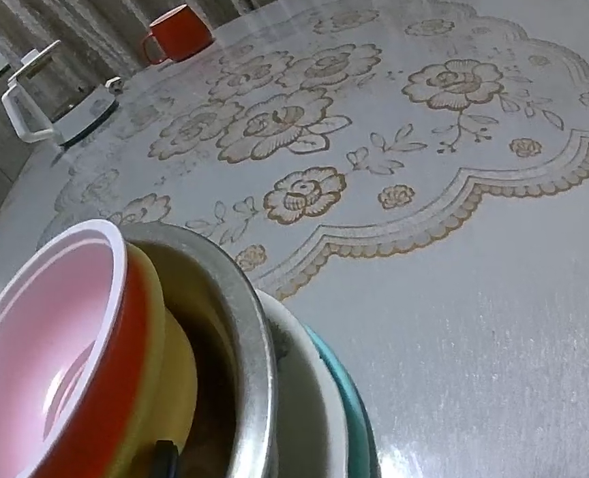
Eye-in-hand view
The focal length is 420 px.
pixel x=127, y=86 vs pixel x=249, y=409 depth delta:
64 centimeters
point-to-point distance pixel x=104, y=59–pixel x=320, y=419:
195 centimeters
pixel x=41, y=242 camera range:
41 centimeters
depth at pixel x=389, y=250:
21 centimeters
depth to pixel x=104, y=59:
165 centimeters
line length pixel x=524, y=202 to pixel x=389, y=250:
8 centimeters
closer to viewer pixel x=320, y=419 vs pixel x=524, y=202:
Pixel x=320, y=419
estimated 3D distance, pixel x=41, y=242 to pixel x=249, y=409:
42 centimeters
